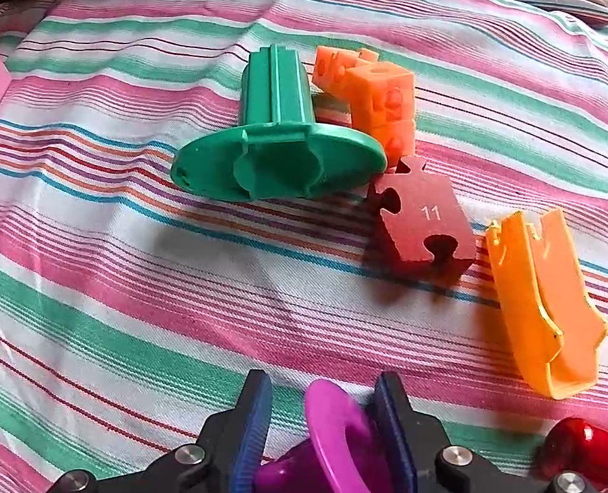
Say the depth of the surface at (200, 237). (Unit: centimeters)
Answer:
Around 14.5 cm.
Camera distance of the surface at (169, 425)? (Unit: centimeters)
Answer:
Around 11.2 cm.
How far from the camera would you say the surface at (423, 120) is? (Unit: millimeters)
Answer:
Around 173 mm.
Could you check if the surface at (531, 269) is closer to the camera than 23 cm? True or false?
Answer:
True.
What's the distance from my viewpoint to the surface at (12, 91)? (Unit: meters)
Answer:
Around 0.190 m.
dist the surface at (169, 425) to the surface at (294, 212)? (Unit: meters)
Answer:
Around 0.091 m.
